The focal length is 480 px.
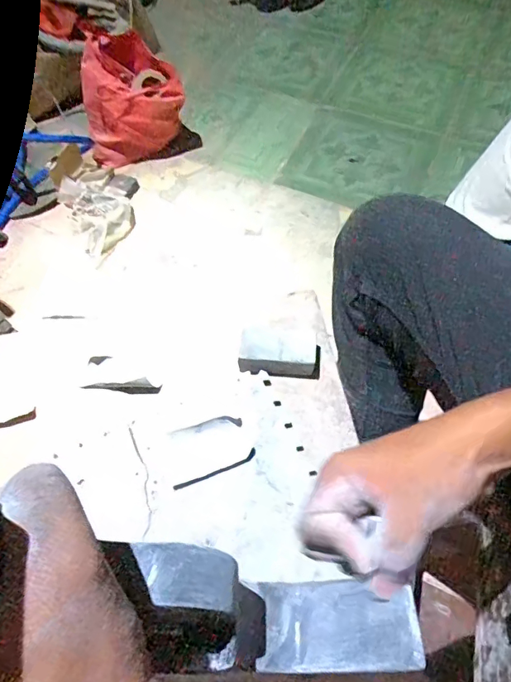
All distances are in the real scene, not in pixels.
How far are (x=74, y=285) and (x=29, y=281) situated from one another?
0.377 ft

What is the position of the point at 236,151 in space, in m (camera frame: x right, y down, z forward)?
(-0.056, -0.542, 1.380)

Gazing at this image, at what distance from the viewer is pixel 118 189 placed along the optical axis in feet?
4.28

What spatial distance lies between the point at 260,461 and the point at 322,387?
0.401 ft

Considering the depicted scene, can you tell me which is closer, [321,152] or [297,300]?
[297,300]

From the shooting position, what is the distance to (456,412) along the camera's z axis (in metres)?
0.30

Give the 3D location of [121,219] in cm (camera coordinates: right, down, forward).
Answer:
(-33.2, -30.1, 120.0)

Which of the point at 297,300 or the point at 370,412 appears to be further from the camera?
the point at 297,300

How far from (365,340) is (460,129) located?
3.936 ft

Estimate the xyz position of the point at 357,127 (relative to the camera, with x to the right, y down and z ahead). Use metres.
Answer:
(0.289, -0.602, 1.364)

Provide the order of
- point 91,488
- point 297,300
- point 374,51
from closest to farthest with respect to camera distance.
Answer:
point 91,488
point 297,300
point 374,51

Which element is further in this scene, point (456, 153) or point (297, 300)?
point (456, 153)

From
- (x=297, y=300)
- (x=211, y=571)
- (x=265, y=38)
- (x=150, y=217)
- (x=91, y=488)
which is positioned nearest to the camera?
(x=211, y=571)

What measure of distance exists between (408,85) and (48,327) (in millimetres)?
1202

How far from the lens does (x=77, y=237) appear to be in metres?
1.20

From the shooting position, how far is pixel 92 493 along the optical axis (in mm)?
524

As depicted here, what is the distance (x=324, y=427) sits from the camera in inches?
22.30

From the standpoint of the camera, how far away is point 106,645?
15.7 cm

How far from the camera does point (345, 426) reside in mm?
570

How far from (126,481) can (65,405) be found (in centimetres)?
12.6

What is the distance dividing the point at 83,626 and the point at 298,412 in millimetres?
433

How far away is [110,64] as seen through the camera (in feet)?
3.96

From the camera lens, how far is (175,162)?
53.88 inches
